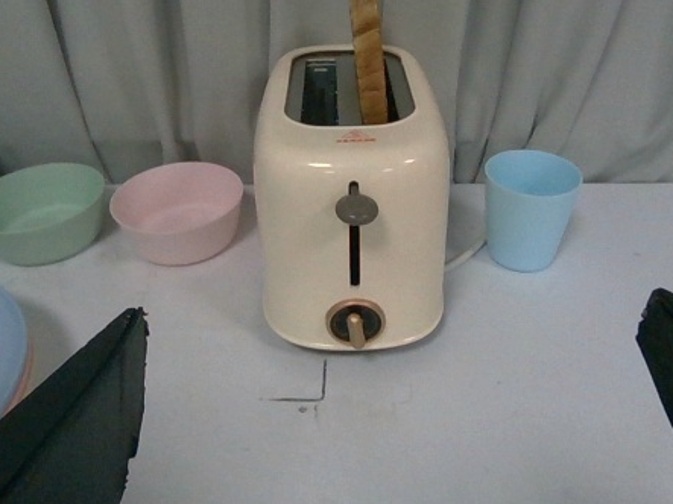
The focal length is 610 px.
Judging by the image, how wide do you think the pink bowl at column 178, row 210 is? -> about 4.5 inches
